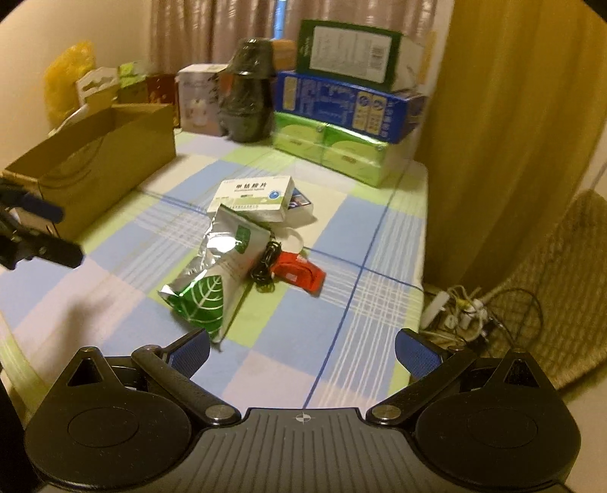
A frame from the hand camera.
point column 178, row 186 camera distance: 487 mm
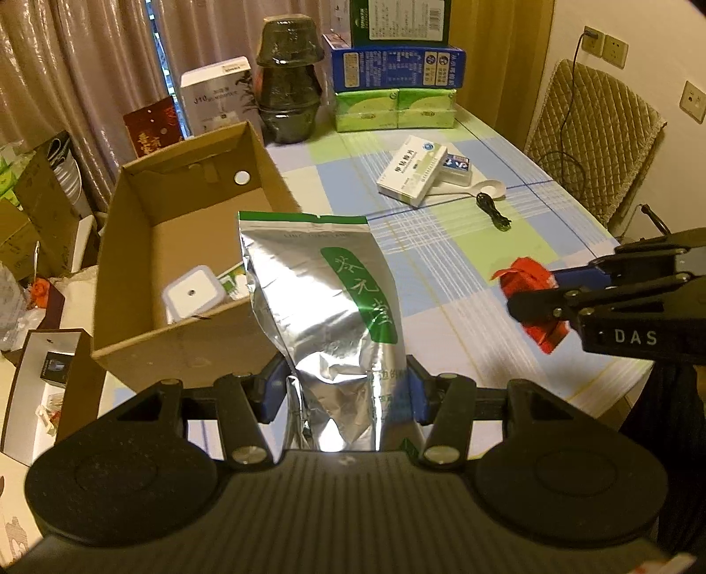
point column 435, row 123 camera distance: 653 mm
